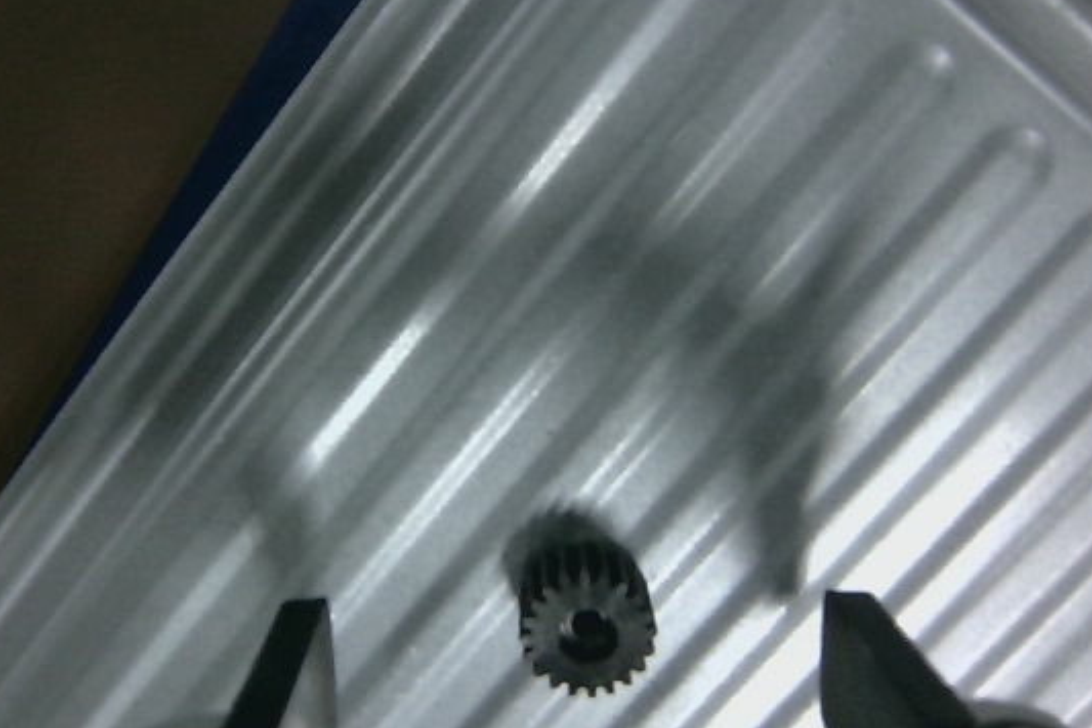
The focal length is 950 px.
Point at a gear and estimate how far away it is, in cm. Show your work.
Location: (586, 610)
Edges: (571, 544), (599, 685)
Size in pixels = sqrt((599 - 571)^2 + (685 - 544)^2) = 144 px
Physical size: about 2.1 cm
Depth = focal length * physical size / size in pixels = 950 * 2.1 / 144 = 13.9 cm
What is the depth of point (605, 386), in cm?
15.3
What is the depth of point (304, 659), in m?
0.130
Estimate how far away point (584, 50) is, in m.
0.143
